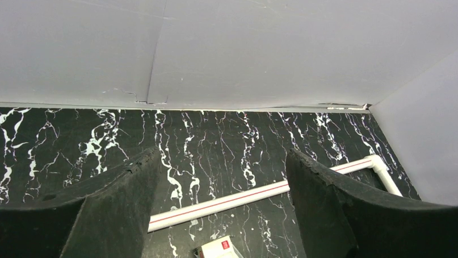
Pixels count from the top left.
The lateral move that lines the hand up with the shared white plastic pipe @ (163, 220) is 10.8 cm left.
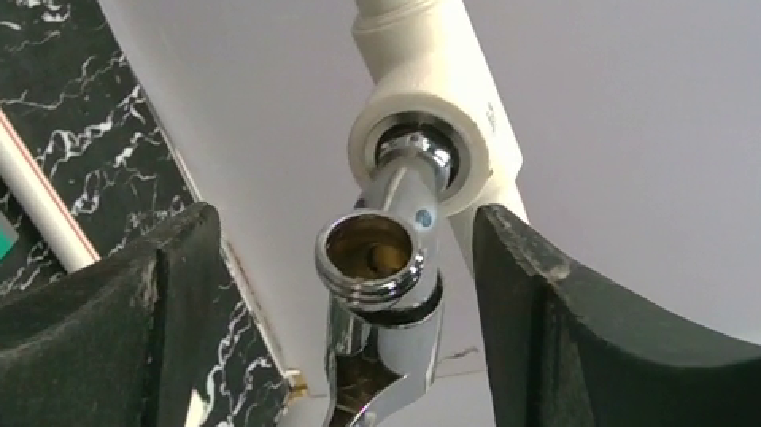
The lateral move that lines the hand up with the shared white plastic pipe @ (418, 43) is 1.9 cm right.
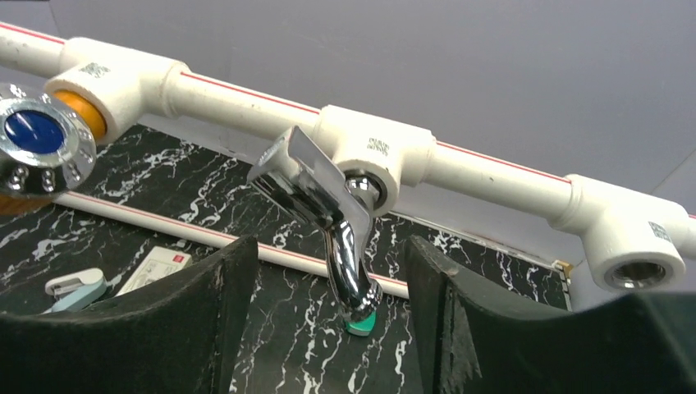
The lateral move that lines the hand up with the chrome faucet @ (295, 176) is 1.1 cm left.
